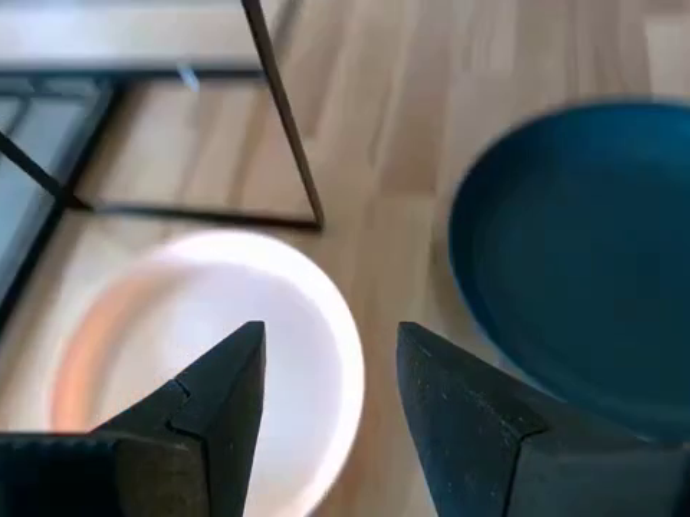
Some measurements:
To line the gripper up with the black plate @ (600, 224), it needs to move 16.7 centimeters to the right.
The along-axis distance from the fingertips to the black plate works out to 16.5 centimeters.
